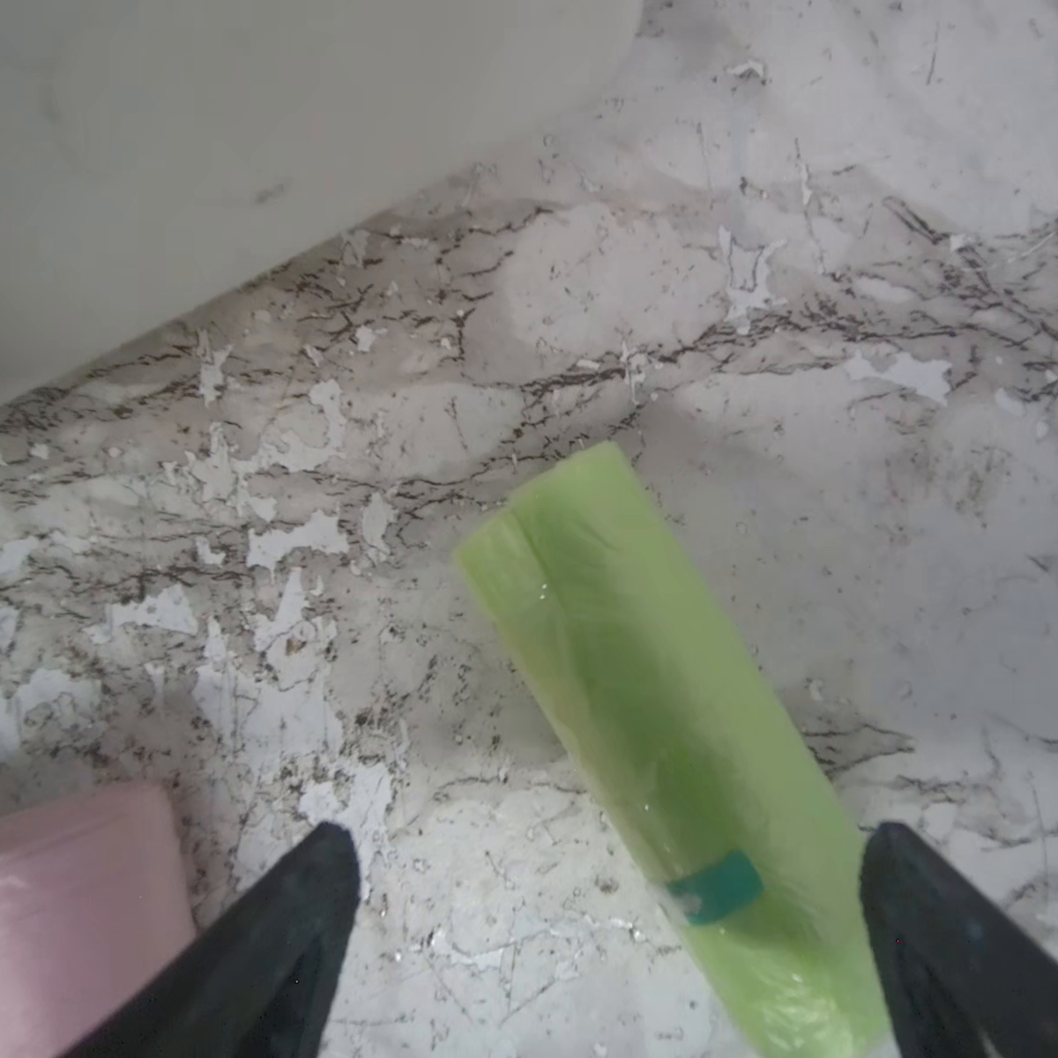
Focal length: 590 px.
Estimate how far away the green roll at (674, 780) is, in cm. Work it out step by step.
True size ≈ 4.7 cm
Endpoints: (611, 819), (786, 713)
Apparent size = √((786 − 611)² + (819 − 713)²) = 205 px
Depth = focal length × true size / apparent size = 590 × 4.7 / 205 = 13.5 cm
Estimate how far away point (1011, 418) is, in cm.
18.2
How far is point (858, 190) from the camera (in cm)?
18.5
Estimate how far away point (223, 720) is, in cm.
16.0
